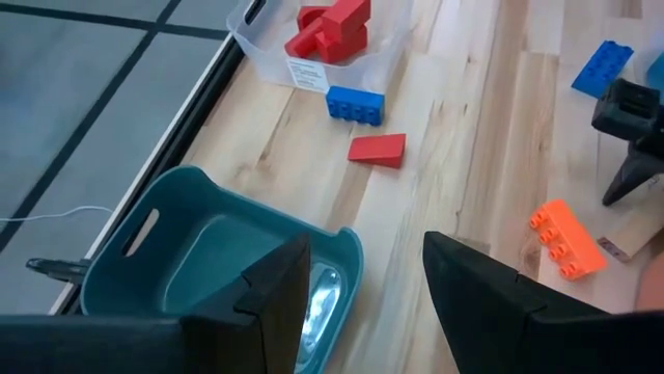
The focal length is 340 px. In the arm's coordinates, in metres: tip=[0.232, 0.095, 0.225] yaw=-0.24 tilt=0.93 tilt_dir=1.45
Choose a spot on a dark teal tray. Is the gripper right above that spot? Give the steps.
Dark teal tray: at (215, 230)
Where the gripper would land: (388, 345)
Gap right in the picture ≈ -0.172 m
Gap up in the picture ≈ 0.113 m
Picture right, in the arm's axes = (cos(yaw), sin(yaw)) = (cos(-0.24), sin(-0.24)) = (0.971, -0.238)
Picture up, in the arm's axes = (-sin(yaw), cos(yaw)) = (0.238, 0.971)
Move = gap right × picture right + gap up × picture up = -0.172 × (0.971, -0.238) + 0.113 × (0.238, 0.971) = (-0.140, 0.151) m
Goal = tip + move = (0.232, 0.095) + (-0.140, 0.151) = (0.092, 0.246) m
Length of the move = √((-0.140)² + 0.151²) = 0.206 m
Lined up (within 0.02 m)? 0.206 ≥ 0.02, so no
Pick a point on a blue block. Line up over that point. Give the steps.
Blue block: at (600, 72)
Where the gripper would land: (388, 345)
Gap right in the picture ≈ 0.254 m
Gap up in the picture ≈ 0.263 m
Picture right, in the arm's axes = (cos(yaw), sin(yaw)) = (cos(-0.24), sin(-0.24)) = (0.971, -0.238)
Picture up, in the arm's axes = (-sin(yaw), cos(yaw)) = (0.238, 0.971)
Move = gap right × picture right + gap up × picture up = 0.254 × (0.971, -0.238) + 0.263 × (0.238, 0.971) = (0.309, 0.195) m
Goal = tip + move = (0.232, 0.095) + (0.309, 0.195) = (0.541, 0.290) m
Length of the move = √(0.309² + 0.195²) = 0.365 m
Already lined up (within 0.02 m)? 0.365 ≥ 0.02, so no
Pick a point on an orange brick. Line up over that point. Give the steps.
Orange brick: at (575, 254)
Where the gripper would land: (388, 345)
Gap right in the picture ≈ 0.159 m
Gap up in the picture ≈ 0.062 m
Picture right, in the arm's axes = (cos(yaw), sin(yaw)) = (cos(-0.24), sin(-0.24)) = (0.971, -0.238)
Picture up, in the arm's axes = (-sin(yaw), cos(yaw)) = (0.238, 0.971)
Move = gap right × picture right + gap up × picture up = 0.159 × (0.971, -0.238) + 0.062 × (0.238, 0.971) = (0.169, 0.022) m
Goal = tip + move = (0.232, 0.095) + (0.169, 0.022) = (0.401, 0.117) m
Length of the move = √(0.169² + 0.022²) = 0.170 m
Already lined up (within 0.02 m)? 0.170 ≥ 0.02, so no
